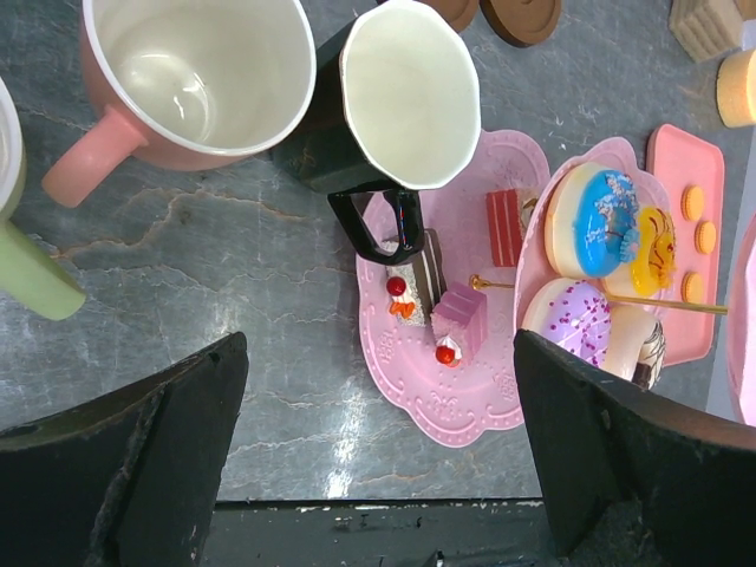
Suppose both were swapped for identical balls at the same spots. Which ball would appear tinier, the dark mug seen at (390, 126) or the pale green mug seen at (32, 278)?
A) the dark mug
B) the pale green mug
A)
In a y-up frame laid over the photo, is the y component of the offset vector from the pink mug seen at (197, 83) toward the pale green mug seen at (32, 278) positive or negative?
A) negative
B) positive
A)
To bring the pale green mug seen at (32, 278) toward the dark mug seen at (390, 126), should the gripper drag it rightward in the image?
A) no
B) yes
B)
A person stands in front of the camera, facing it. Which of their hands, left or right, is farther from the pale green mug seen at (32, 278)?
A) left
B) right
A)
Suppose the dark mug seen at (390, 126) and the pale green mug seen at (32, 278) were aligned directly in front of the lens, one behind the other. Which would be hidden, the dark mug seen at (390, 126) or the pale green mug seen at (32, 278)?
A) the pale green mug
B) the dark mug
B)
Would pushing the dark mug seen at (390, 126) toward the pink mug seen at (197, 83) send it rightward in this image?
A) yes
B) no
B)
